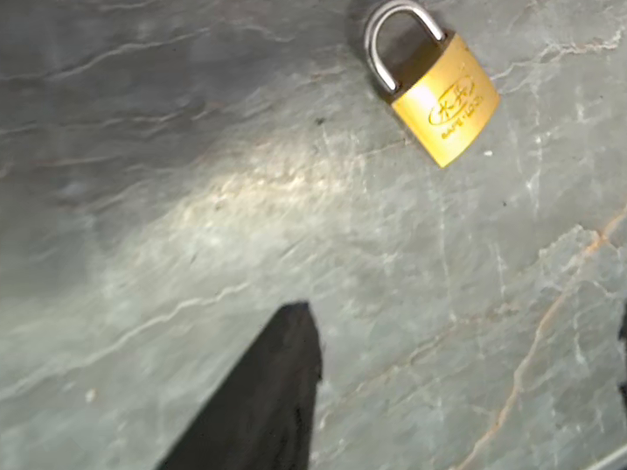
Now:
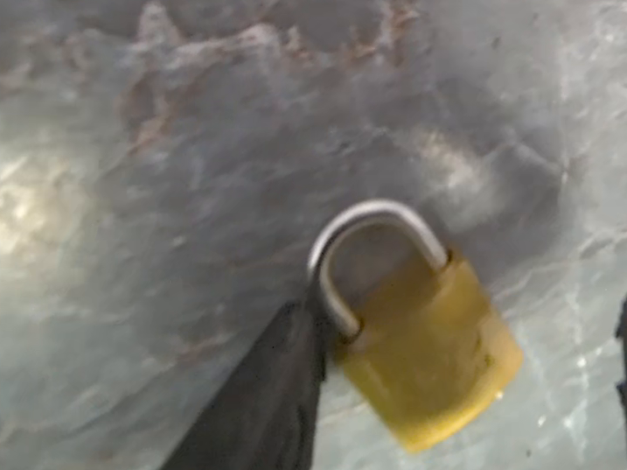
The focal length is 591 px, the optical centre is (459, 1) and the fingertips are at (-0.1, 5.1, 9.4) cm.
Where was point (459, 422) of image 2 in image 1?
[458, 148]
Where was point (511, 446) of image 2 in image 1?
[494, 196]
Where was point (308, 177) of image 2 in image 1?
out of view
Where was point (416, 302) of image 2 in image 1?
[429, 64]
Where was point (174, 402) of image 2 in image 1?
[304, 111]
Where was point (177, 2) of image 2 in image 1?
out of view
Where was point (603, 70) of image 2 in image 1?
out of view
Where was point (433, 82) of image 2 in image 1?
out of view
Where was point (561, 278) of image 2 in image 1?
[530, 73]
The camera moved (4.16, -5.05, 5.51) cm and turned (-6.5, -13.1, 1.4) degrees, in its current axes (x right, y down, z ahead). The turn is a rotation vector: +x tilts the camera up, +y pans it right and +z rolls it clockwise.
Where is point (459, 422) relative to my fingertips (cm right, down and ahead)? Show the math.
Same point in image 1: (458, 148)
Lens distortion: small
Without the rotation = (458, 148) rotated by (6.5, 13.1, -1.4) degrees = (597, 79)
Disparity in y = 79 - 422 = -343 px
Pixels from centre = 79 - 1 = 78 px
Depth = (focal length * move down - pixels from centre * move ahead) / disparity = (591 * (-5.05) - 78 * 5.51) / (-343) = (-2984.55 - 429.78) / (-343) = -3414.33 / (-343) = 10.0 cm
Right of the camera ~ 0.0 cm
Down from the camera ~ 6.6 cm
Offset = (right, down, depth) - fingertips = (0.0, 6.6, 10.0) - (-0.1, 5.1, 9.4) = (0.1, 1.5, 0.6) cm
If I closed now, would that point be between the fingertips? maybe
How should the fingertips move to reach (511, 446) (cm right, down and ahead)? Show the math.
Same point in image 1: (494, 196)
Lens distortion: small
Without the rotation = (494, 196) rotated by (6.5, 13.1, -1.4) degrees = (635, 128)
Disparity in y = 128 - 446 = -318 px
Pixels from centre = 128 - 1 = 127 px
Depth = (focal length * move down - pixels from centre * move ahead) / disparity = (591 * (-5.05) - 127 * 5.51) / (-318) = (-2984.55 - 699.77) / (-318) = -3684.32 / (-318) = 11.6 cm
Right of the camera ~ 1.0 cm
Down from the camera ~ 8.2 cm
Offset = (right, down, depth) - fingertips = (1.0, 8.2, 11.6) - (-0.1, 5.1, 9.4) = (1.1, 3.1, 2.2) cm
If I closed now, would that point be between the fingertips? no
